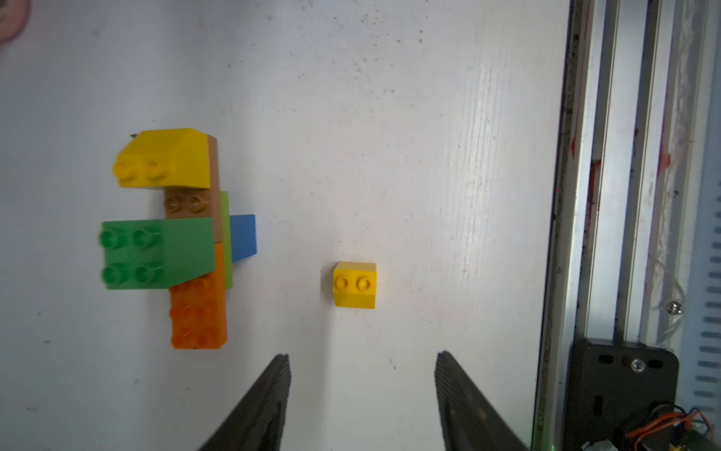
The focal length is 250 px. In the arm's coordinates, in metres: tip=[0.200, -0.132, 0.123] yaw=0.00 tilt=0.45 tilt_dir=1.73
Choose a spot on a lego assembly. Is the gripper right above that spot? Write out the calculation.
Lego assembly: at (175, 234)
Spot straight below the gripper: (368, 292)
Error right in the image ~ -0.096 m
Error up in the image ~ 0.043 m
Image right, in the arm's axes = (cos(yaw), sin(yaw)) = (cos(0.00), sin(0.00)) = (1.000, 0.000)
Image up, in the arm's axes = (-sin(yaw), cos(yaw)) = (0.000, 1.000)
Move = error right * image right + error up * image up = -0.096 * (1.000, 0.000) + 0.043 * (0.000, 1.000) = (-0.096, 0.043) m
New position = tip + move = (0.200, -0.132) + (-0.096, 0.043) = (0.104, -0.089) m
Distance to move = sqrt((-0.096)**2 + 0.043**2) = 0.105 m
Lined up (within 0.02 m)? 0.105 >= 0.02, so no
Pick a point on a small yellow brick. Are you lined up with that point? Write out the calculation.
Small yellow brick: at (355, 286)
Spot straight below the gripper: (368, 292)
Error right in the image ~ -0.010 m
Error up in the image ~ 0.004 m
Image right, in the arm's axes = (cos(yaw), sin(yaw)) = (cos(0.00), sin(0.00)) = (1.000, 0.000)
Image up, in the arm's axes = (-sin(yaw), cos(yaw)) = (0.000, 1.000)
Move = error right * image right + error up * image up = -0.010 * (1.000, 0.000) + 0.004 * (0.000, 1.000) = (-0.010, 0.004) m
New position = tip + move = (0.200, -0.132) + (-0.010, 0.004) = (0.190, -0.128) m
Distance to move = sqrt((-0.010)**2 + 0.004**2) = 0.011 m
Lined up (within 0.02 m)? 0.011 < 0.02, so yes
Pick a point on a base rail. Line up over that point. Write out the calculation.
Base rail: at (607, 195)
Spot straight below the gripper: (368, 292)
Error right in the image ~ 0.185 m
Error up in the image ~ 0.064 m
Image right, in the arm's axes = (cos(yaw), sin(yaw)) = (cos(0.00), sin(0.00)) = (1.000, 0.000)
Image up, in the arm's axes = (-sin(yaw), cos(yaw)) = (0.000, 1.000)
Move = error right * image right + error up * image up = 0.185 * (1.000, 0.000) + 0.064 * (0.000, 1.000) = (0.185, 0.064) m
New position = tip + move = (0.200, -0.132) + (0.185, 0.064) = (0.385, -0.068) m
Distance to move = sqrt(0.185**2 + 0.064**2) = 0.196 m
Lined up already (within 0.02 m)? 0.196 >= 0.02, so no
